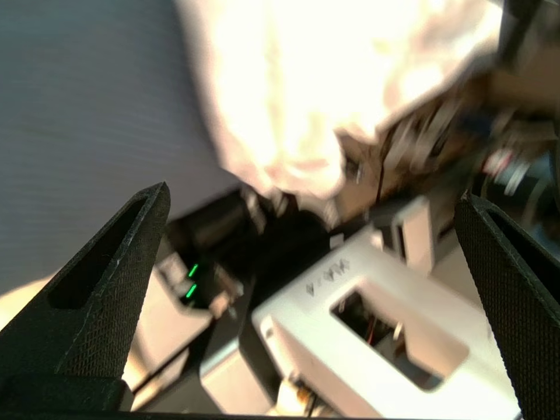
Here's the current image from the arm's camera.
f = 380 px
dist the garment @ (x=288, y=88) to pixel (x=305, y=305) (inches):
9
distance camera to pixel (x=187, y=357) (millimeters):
415
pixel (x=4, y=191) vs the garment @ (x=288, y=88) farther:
garment @ (x=288, y=88)
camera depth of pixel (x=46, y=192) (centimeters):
25
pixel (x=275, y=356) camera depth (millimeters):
452
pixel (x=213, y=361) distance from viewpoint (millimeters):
400
